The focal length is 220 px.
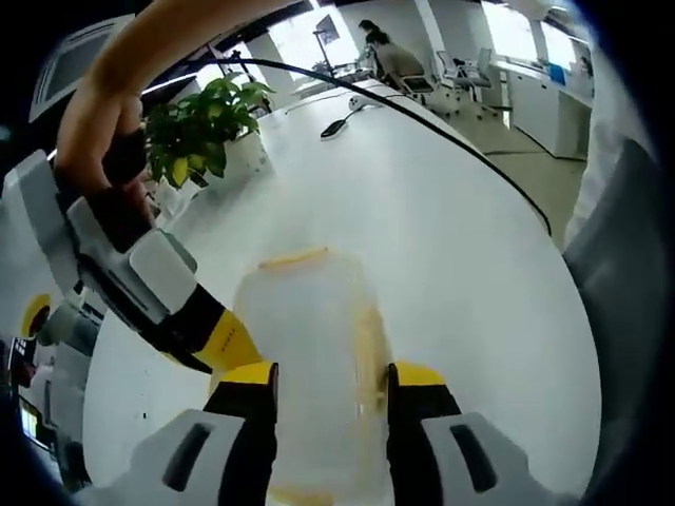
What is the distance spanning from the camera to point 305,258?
0.929 feet

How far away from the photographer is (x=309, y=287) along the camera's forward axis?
25.3 cm

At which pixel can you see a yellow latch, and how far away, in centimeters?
(295, 256), 29.1 centimeters

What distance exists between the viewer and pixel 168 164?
0.36m

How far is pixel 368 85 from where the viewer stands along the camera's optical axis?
101.2 cm

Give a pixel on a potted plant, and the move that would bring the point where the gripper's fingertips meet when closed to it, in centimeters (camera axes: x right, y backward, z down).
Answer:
[206, 127], offset (-28.0, -24.3, -34.7)

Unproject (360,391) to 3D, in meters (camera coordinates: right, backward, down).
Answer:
(0.022, -0.165, 0.110)

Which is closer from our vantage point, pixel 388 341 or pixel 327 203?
pixel 388 341

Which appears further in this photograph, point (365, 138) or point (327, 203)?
point (365, 138)

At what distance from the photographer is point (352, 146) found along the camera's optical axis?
45.6 cm

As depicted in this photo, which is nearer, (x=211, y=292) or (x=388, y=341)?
(x=388, y=341)

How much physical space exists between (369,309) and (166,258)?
0.18 metres

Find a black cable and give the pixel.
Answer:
[333, 129]

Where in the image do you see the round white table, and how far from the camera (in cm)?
(443, 232), 23.5 cm

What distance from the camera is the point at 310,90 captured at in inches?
104.50

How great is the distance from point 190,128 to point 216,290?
363 mm

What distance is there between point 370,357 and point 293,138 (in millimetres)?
702

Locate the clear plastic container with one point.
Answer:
[316,337]

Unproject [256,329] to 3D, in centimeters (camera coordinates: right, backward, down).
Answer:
(-8.9, -24.0, 7.9)

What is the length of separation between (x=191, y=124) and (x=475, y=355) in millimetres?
604

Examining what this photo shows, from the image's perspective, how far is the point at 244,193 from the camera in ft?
1.63

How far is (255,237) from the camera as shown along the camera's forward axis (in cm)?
35.4
